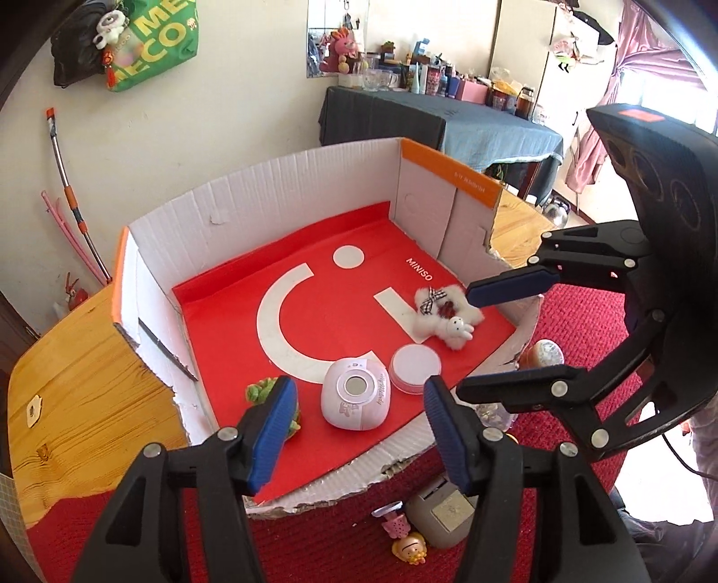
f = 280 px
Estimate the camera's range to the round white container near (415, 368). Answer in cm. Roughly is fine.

20cm

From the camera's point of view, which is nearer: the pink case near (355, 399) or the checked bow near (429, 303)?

The pink case

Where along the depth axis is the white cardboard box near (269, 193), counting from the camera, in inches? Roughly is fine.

9in

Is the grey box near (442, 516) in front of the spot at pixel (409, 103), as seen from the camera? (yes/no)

Yes

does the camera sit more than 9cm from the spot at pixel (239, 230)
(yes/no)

Yes

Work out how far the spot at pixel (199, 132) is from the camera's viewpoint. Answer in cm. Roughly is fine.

78cm

